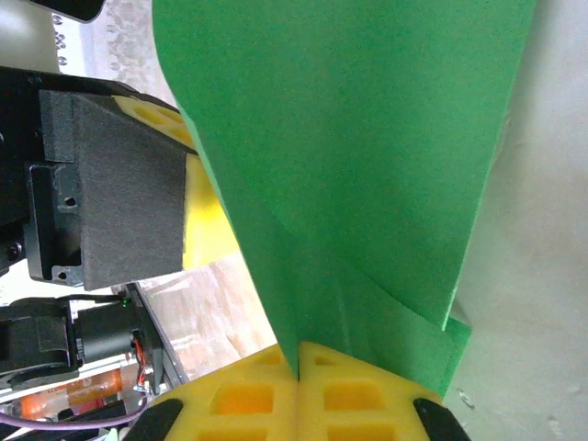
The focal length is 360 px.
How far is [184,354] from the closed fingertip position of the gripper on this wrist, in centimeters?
22.6

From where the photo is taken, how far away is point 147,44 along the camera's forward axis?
27.7 cm

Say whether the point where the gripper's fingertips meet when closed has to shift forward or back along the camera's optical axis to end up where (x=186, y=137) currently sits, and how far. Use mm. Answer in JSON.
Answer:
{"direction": "forward", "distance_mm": 17}

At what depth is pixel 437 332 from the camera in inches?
3.15

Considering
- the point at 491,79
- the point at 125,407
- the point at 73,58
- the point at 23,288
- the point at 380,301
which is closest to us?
the point at 491,79

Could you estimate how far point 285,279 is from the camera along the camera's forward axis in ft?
0.276

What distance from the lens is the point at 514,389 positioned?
7.0 centimetres

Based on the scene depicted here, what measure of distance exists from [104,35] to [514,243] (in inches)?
21.54

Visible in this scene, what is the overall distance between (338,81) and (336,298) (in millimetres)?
51

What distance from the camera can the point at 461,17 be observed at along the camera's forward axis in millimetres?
63

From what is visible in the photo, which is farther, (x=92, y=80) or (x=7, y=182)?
(x=92, y=80)

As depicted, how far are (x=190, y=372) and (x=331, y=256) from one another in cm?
23.5

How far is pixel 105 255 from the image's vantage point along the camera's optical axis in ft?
0.351

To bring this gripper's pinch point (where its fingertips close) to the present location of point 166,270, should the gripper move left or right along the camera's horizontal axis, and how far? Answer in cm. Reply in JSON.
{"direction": "left", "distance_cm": 3.9}

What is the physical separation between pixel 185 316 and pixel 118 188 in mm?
192

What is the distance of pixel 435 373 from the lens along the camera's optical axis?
81 mm

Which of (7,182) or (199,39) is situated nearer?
(199,39)

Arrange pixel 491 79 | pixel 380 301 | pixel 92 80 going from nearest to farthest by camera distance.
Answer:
pixel 491 79 → pixel 380 301 → pixel 92 80

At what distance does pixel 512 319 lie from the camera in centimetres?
6.8

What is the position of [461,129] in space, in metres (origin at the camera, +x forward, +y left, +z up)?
(0.069, -0.032, 0.018)

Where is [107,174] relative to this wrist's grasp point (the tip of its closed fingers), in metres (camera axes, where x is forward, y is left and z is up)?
(0.006, 0.052, 0.049)

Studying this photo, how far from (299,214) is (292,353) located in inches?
1.26

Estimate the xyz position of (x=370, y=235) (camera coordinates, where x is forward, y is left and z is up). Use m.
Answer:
(0.085, -0.018, -0.003)

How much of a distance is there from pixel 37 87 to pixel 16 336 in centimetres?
35.1

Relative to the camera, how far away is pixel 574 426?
0.062m

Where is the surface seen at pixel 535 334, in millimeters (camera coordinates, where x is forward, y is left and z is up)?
(65, -44, -20)

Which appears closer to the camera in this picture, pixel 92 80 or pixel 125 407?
pixel 92 80
